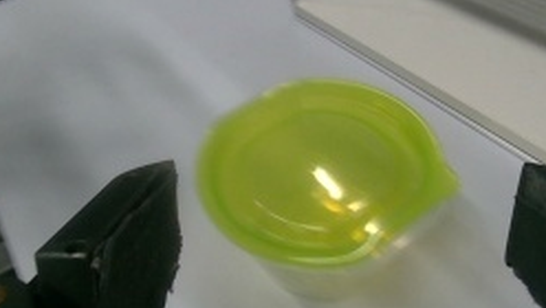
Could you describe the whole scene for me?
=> A slightly blurry view looks down at a round plastic container with a shiny yellow-green lid, standing on a whitish surface. Dark gripper fingers reach in from the left and right edges. A pale, flat, straight-edged object lies in the upper right corner.
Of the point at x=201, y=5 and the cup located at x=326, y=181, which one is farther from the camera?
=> point at x=201, y=5
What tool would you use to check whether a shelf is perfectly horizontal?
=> A spirit level
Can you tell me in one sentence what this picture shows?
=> A small round container with a translucent yellow-green lid sits on a pale surface between two dark gripper fingers.
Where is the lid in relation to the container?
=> On top of the container
